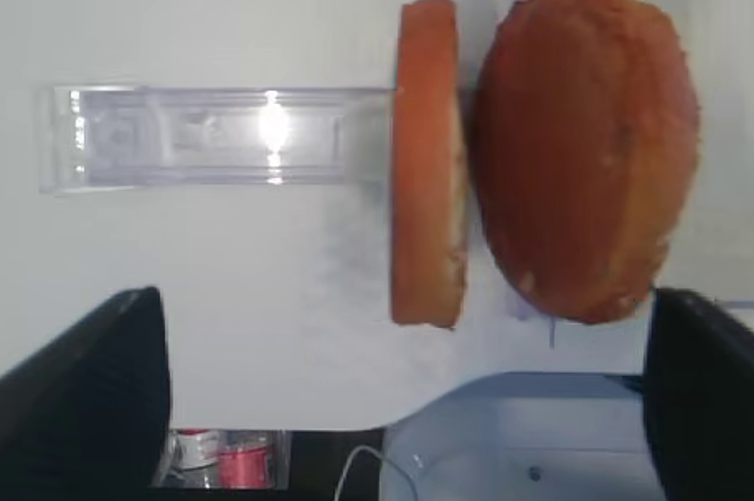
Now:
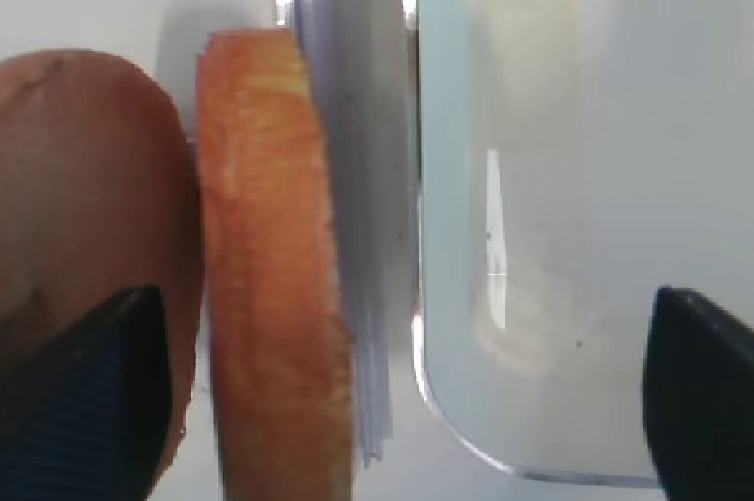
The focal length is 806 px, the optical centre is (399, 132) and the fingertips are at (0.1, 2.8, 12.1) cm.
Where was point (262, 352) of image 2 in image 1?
[663, 108]
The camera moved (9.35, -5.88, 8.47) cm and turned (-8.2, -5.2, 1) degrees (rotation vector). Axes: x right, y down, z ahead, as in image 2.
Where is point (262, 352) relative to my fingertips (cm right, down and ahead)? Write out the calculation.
Same point in image 1: (663, 108)
Lens distortion: small
With the camera's turn undone = (663, 108) rotated by (8.2, 5.2, -1) degrees = (750, -17)
Parallax in x = 750 - 262 = 488 px
Pixels from centre = 750 - 399 = 351 px
Depth = (focal length * move right - pixels from centre * move ahead) / parallax = (806 * 9.35 - 351 * 8.47) / 488 = (7536.1 - 2972.97) / 488 = 4563.13 / 488 = 9.4 cm
Right of the camera = (x - centre x) * depth / focal length = (262 - 399) * 9.4 / 806 = -1.6 cm
Down from the camera = (y - centre y) * depth / focal length = (352 - 132) * 9.4 / 806 = 2.6 cm
Offset = (right, down, depth) - fingertips = (-1.6, 2.6, 9.4) - (0.1, 2.8, 12.1) = (-1.7, -0.2, -2.7) cm
Would closing now pinch that exact spot? maybe
